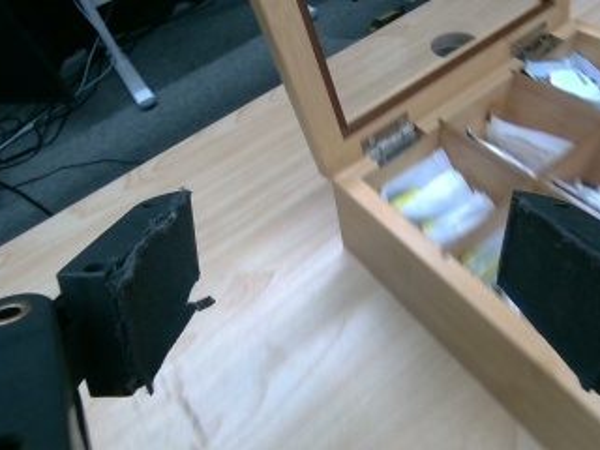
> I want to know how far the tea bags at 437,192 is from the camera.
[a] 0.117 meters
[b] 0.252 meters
b
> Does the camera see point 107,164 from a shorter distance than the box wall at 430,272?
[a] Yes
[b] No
b
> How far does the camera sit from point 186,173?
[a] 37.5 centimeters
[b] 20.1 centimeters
a
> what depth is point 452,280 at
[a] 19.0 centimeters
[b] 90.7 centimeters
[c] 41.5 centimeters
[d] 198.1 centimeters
a
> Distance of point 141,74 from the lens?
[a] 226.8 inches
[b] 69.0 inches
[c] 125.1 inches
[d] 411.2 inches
b
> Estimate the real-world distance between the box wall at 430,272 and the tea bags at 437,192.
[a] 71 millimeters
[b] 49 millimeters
a
